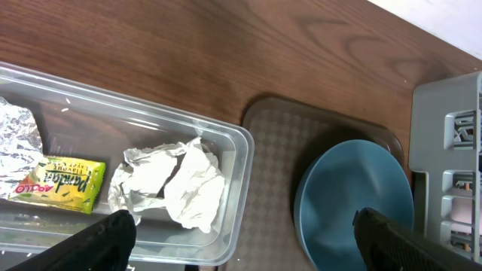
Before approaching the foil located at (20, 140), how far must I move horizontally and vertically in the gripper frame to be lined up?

Left by 22.8 centimeters, down by 4.1 centimeters

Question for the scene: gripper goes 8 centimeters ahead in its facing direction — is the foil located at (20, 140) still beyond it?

Yes

